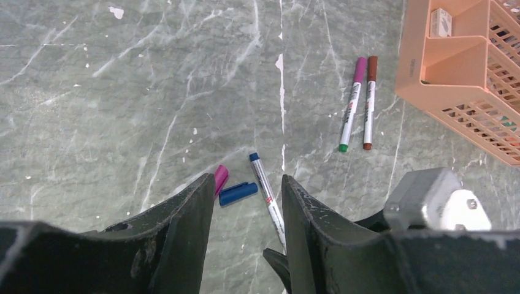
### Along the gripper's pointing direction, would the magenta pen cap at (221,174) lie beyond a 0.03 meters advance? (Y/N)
Y

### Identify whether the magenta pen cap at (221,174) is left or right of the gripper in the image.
left

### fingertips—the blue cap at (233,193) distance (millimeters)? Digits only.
41

